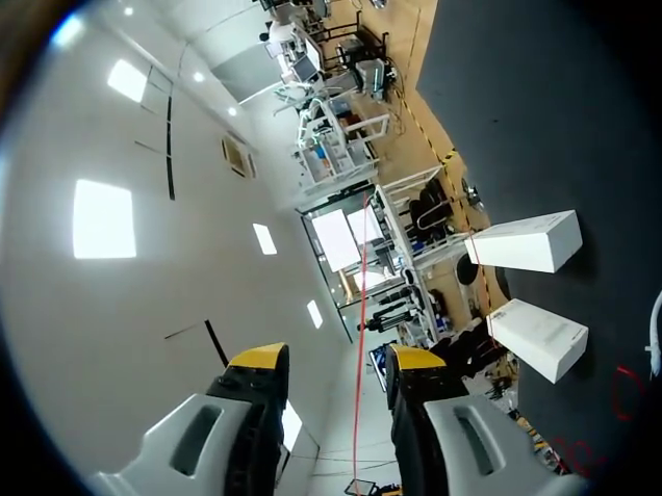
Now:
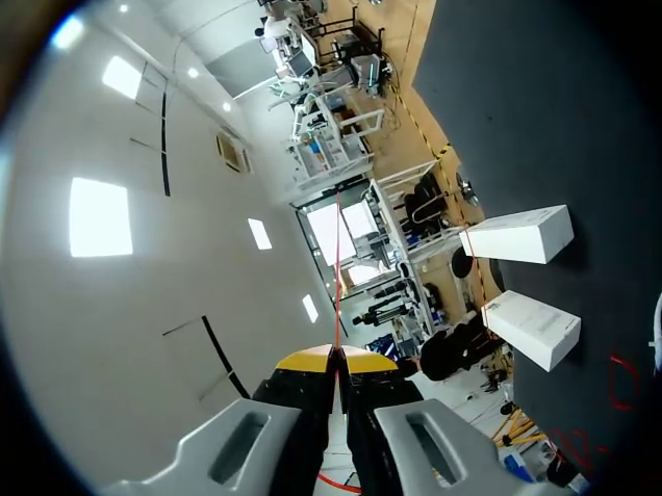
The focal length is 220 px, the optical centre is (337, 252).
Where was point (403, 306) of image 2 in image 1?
[408, 312]
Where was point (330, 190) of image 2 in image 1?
[336, 196]
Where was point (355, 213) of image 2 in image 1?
[360, 219]
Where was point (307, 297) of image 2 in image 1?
[312, 303]
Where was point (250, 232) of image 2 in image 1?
[255, 237]
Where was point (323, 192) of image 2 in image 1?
[328, 198]
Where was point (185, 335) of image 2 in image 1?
[188, 339]
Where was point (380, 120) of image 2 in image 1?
[385, 125]
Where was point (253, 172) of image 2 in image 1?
[258, 177]
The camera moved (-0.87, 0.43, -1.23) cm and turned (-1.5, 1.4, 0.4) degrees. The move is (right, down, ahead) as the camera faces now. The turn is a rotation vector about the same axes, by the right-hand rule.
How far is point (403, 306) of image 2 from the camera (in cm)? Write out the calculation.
In image 1: (408, 312)
Lens distortion: small
Corrected for the turn = (408, 312) rotated by (1.5, -1.4, -0.4) degrees = (402, 305)
Parallax in x = 402 - 403 = -1 px, too small to triangulate
Estimated depth ≈ 402.2 cm
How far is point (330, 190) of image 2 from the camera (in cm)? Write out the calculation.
In image 1: (336, 196)
Lens distortion: small
Corrected for the turn = (336, 196) rotated by (1.5, -1.4, -0.4) degrees = (330, 190)
Parallax in x = 330 - 330 = 0 px, too small to triangulate
Estimated depth ≈ 585.9 cm
